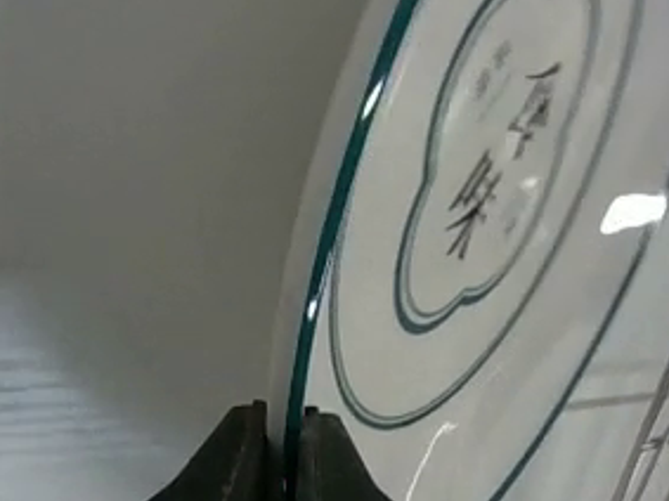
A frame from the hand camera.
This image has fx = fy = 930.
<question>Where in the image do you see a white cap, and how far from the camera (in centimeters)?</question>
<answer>This image doesn't seem to have a white cap in it.</answer>
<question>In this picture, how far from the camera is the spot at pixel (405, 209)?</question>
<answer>Roughly 19.9 cm from the viewpoint.</answer>
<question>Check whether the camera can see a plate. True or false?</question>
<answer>true</answer>
